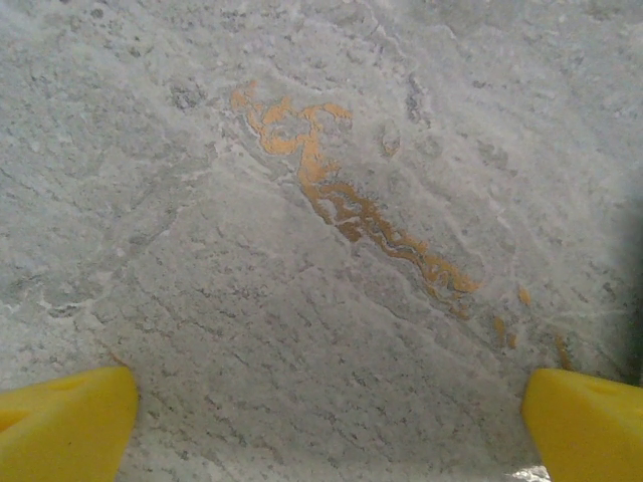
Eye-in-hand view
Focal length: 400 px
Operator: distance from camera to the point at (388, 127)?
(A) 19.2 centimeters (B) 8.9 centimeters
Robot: B
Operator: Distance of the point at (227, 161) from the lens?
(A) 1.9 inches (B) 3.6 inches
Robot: B
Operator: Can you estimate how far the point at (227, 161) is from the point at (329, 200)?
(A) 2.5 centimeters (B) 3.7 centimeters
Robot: A
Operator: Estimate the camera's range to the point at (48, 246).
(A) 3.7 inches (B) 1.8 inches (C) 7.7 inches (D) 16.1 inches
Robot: A
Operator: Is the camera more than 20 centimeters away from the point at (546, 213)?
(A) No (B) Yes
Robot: A
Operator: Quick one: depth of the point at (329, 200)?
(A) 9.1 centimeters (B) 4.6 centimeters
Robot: A
